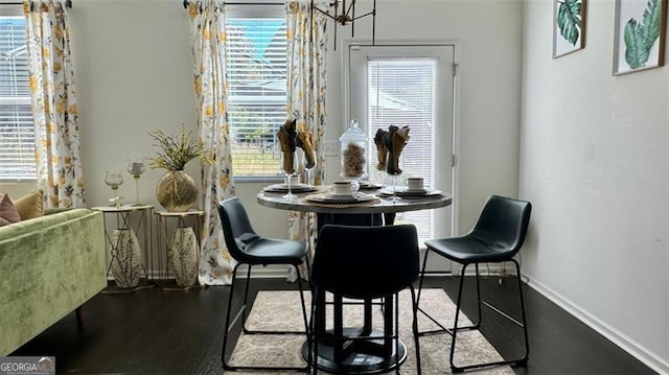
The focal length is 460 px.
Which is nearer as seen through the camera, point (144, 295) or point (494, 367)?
point (494, 367)

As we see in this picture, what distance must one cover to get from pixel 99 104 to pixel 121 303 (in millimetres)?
1708

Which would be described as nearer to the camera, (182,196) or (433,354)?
(433,354)

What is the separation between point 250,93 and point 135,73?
988 mm

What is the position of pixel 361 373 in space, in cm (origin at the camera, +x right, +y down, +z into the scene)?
(13, 93, 231)

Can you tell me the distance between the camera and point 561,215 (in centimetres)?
333

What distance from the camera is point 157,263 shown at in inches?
160

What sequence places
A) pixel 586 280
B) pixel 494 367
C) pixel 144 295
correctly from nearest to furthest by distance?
pixel 494 367 < pixel 586 280 < pixel 144 295

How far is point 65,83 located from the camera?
12.5 feet

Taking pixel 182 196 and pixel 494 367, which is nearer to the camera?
pixel 494 367

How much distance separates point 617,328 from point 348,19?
7.60ft

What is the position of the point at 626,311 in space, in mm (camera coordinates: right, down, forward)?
(1632, 695, 2592)

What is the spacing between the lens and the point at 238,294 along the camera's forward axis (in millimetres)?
3674

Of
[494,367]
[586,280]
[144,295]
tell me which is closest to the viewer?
[494,367]

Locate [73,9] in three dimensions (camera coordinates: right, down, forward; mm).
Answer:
(-2191, -1493, 3896)

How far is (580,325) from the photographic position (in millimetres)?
2967

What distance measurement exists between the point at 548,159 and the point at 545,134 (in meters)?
0.20

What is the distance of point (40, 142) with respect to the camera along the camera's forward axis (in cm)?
384

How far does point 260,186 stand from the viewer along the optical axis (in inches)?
160

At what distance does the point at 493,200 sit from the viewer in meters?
2.74

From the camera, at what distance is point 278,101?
13.3 ft

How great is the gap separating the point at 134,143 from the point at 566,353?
3594 mm

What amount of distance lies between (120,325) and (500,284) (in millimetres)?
2877
